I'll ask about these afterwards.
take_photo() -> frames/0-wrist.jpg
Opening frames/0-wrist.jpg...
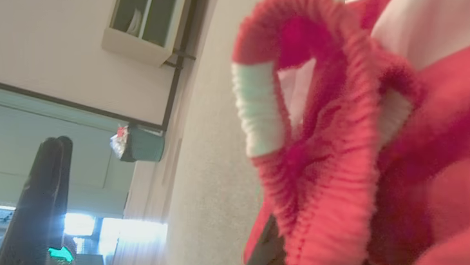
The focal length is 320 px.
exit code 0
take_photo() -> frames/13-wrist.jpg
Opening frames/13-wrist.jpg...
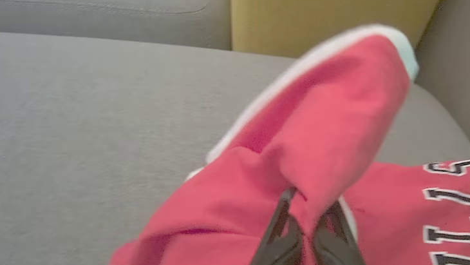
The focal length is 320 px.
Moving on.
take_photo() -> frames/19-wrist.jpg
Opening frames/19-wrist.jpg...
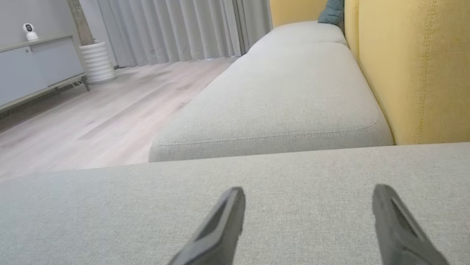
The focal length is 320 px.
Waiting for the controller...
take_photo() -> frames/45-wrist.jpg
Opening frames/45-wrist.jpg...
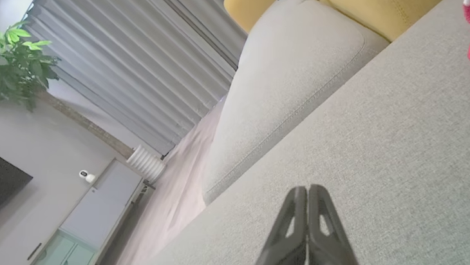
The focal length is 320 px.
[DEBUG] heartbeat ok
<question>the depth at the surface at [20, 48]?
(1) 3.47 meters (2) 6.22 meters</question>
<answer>1</answer>
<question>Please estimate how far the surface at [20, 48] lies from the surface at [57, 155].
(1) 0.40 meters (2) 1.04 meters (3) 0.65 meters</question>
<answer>2</answer>
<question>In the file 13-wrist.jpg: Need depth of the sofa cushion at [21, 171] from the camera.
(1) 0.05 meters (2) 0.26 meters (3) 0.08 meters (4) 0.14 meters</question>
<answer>2</answer>
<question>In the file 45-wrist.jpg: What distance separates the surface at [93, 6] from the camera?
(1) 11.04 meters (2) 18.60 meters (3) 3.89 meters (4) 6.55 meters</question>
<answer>3</answer>
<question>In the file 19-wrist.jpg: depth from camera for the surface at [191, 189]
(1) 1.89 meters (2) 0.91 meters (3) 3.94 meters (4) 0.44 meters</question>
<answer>4</answer>
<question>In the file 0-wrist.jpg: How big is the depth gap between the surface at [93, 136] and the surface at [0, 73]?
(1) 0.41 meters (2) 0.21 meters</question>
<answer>1</answer>
